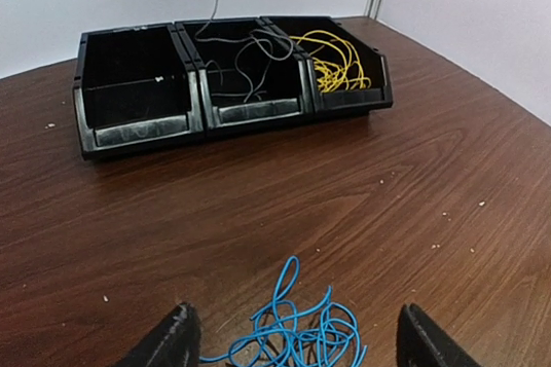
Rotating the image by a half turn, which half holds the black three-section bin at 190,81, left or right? right
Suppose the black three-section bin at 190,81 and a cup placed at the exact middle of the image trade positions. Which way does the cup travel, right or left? left
